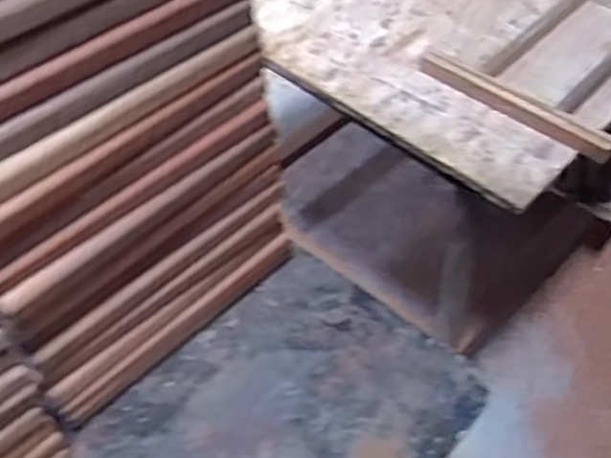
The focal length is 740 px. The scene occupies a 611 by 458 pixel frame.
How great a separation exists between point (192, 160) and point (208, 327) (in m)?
0.24

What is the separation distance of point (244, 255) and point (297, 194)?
1.15 m

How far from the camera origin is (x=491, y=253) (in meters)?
1.67

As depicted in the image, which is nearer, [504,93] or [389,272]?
[504,93]

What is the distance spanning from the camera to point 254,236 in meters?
0.89

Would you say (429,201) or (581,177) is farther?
(429,201)

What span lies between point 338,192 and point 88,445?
4.270 ft

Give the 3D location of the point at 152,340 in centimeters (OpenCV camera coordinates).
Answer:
(-17.6, 12.8, 86.5)

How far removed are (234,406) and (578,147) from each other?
0.61 meters

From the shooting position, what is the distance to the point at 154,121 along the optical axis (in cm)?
72.2

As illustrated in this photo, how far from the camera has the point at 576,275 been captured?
1777 millimetres

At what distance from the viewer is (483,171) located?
1049mm

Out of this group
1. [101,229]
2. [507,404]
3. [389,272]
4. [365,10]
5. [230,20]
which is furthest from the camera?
[389,272]

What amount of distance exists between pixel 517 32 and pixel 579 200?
56.1 centimetres

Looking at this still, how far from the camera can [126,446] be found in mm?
816

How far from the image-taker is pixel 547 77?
115.9cm

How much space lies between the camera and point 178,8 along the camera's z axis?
65.3cm

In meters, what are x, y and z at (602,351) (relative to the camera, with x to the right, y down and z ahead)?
(0.690, 0.284, 1.699)

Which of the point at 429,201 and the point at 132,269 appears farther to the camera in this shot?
the point at 429,201

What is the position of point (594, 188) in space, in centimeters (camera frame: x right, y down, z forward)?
(67.1, -9.5, 169.5)

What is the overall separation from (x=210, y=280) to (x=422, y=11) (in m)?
0.69

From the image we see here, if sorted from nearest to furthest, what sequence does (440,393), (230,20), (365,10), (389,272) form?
(230,20) → (440,393) → (365,10) → (389,272)

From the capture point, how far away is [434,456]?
79.5 cm
